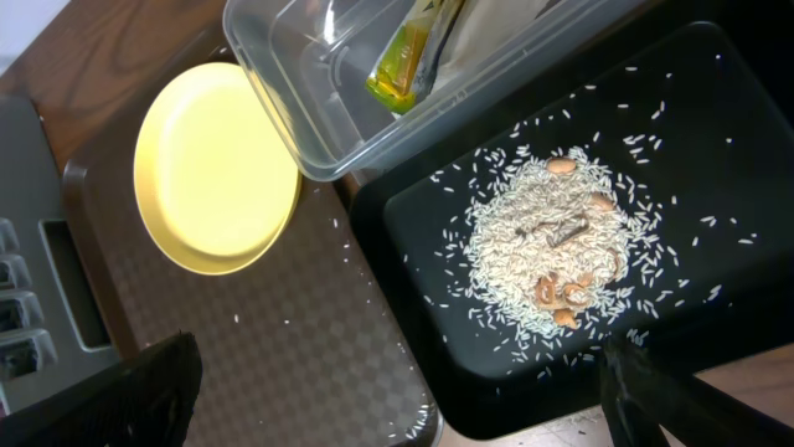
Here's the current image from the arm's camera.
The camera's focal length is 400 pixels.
Compute the distance along the gripper's forward axis from the finger tips to the black tray at (710, 333). A rough figure will do. Don't use digits. twelve centimetres
Report the distance the brown serving tray at (313, 383) lies ahead of the fingertips along the gripper's heading. A rough figure will do. Don't use digits. eighteen centimetres
Should you shift left or right to be lined up with the black tray at (710, 333)? right
the yellow plate at (216, 169) less than 70 centimetres from the end effector fingertips
True or false? true
To have my jaws aim straight at the brown serving tray at (313, 383), which way in my camera view: up or down? down
